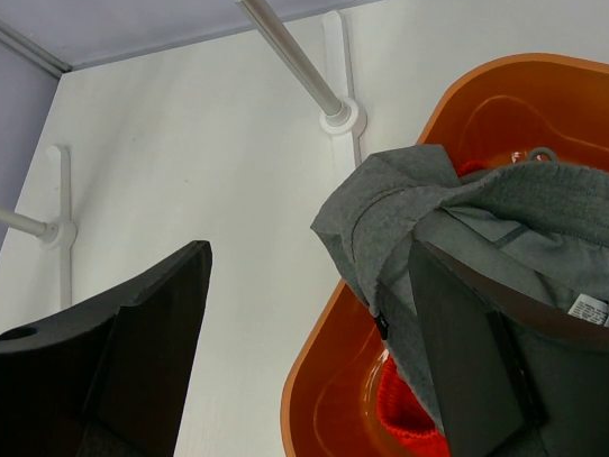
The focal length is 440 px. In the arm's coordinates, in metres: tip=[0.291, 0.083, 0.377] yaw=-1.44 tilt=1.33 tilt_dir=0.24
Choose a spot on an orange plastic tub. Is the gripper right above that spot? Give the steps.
Orange plastic tub: at (599, 115)
Spot straight below the gripper: (451, 346)
Error right in the picture ≈ 0.160 m
Error up in the picture ≈ 0.169 m
Picture right, in the arm's axes = (cos(yaw), sin(yaw)) = (cos(-1.44), sin(-1.44)) = (0.130, -0.991)
Picture up, in the arm's axes = (-sin(yaw), cos(yaw)) = (0.991, 0.130)
Move = error right × picture right + error up × picture up = 0.160 × (0.130, -0.991) + 0.169 × (0.991, 0.130) = (0.188, -0.137) m
New position = tip + move = (0.291, 0.083) + (0.188, -0.137) = (0.479, -0.054) m
Length of the move = √(0.188² + (-0.137)²) = 0.233 m
Lined up (within 0.02 m)? 0.233 ≥ 0.02, so no
